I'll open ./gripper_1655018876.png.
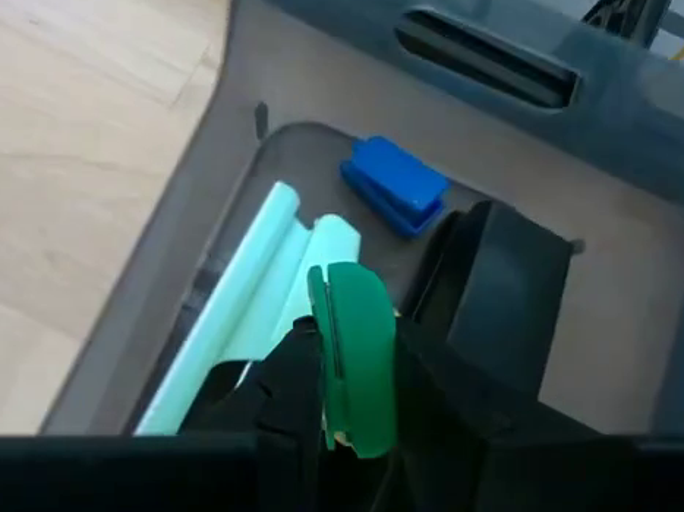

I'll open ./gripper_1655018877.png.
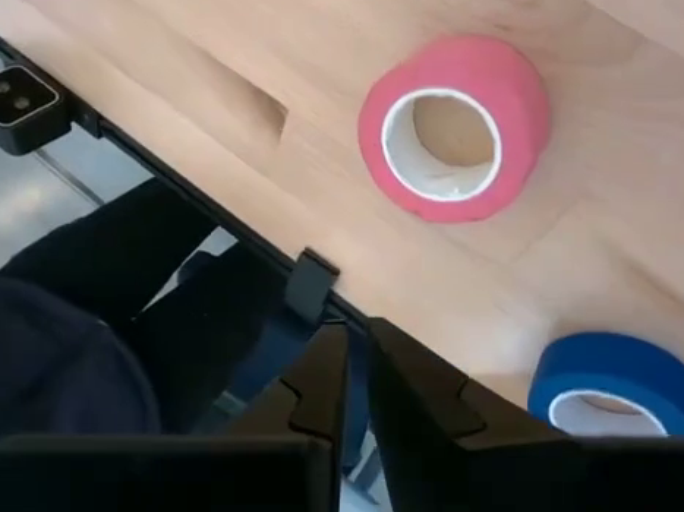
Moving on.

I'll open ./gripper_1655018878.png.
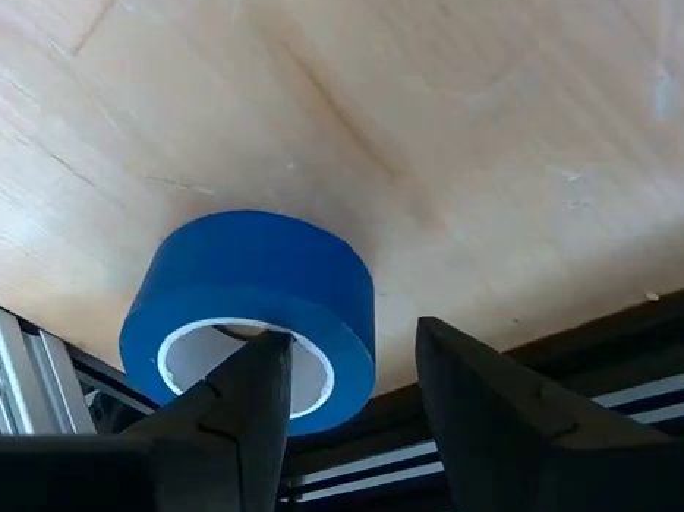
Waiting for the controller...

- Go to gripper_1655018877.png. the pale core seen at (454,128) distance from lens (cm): 19.2
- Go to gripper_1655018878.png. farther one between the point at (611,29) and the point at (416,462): point at (416,462)
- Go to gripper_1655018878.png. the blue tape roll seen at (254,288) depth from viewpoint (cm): 8.6
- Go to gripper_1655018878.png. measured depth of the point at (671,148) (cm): 8.7
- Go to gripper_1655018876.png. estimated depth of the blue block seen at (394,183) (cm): 16.8
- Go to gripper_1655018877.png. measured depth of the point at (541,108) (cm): 15.9
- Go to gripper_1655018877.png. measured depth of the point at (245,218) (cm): 29.8
